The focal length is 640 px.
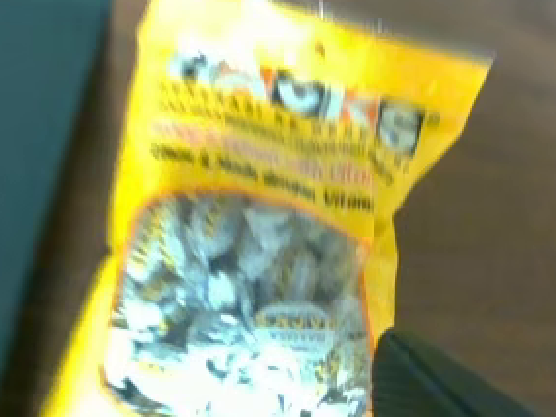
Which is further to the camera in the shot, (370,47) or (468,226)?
(468,226)

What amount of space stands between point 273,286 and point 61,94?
101mm

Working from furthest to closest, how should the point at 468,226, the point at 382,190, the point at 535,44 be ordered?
the point at 535,44, the point at 468,226, the point at 382,190

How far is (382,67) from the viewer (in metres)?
0.221

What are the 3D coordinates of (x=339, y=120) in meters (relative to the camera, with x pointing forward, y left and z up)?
(0.214, -0.019, 0.029)

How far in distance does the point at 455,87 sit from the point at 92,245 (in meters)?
0.133

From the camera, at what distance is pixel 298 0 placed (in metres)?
0.252

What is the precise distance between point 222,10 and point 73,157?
0.248ft

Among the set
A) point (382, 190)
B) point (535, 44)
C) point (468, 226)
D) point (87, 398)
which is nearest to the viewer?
point (87, 398)

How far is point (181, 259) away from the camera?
0.648ft

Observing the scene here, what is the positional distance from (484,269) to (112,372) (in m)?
0.135

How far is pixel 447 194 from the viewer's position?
0.247 meters

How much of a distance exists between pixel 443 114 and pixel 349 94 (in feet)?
0.102

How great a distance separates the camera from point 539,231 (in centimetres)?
25.1

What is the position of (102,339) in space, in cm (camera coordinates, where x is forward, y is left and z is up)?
(19.4, 5.4, -4.1)

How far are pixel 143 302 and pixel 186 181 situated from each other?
0.040 m

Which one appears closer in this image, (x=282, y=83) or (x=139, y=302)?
(x=139, y=302)

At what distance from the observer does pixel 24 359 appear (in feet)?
0.678

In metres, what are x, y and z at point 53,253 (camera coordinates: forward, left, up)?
(0.215, 0.078, -0.016)

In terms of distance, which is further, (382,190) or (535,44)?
(535,44)

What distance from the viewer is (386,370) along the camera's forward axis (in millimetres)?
97

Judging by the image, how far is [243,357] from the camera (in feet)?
0.641

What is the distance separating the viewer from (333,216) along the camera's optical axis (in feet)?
0.675
